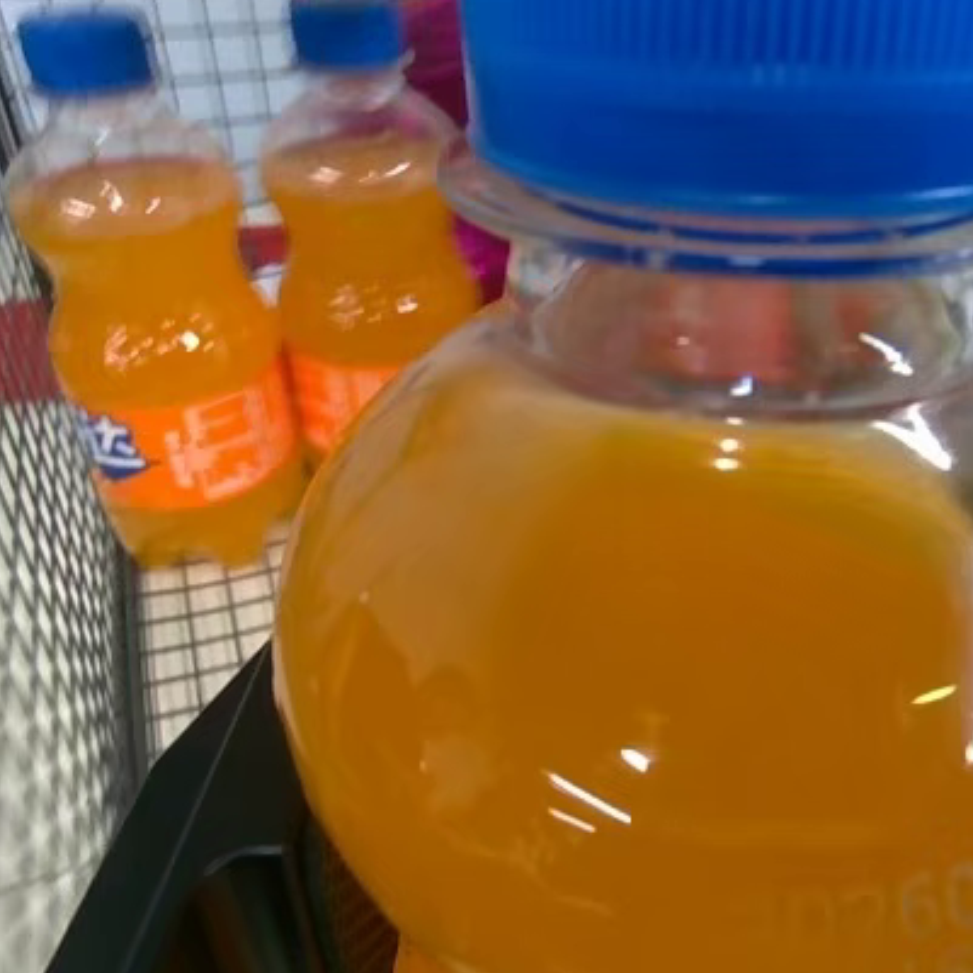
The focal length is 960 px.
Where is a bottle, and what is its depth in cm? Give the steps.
Position in the image: (124, 202)
Edges: (54, 313), (238, 260)
Apparent span = √((238 - 54)² + (313 - 260)²) = 191 px
Physical span ≈ 5.1 cm
Distance = focal length × physical span / apparent span = 960 × 5.1 / 191 = 25.6 cm
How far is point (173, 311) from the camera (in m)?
0.26
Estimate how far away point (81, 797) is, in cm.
24.7
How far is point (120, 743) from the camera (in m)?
0.26
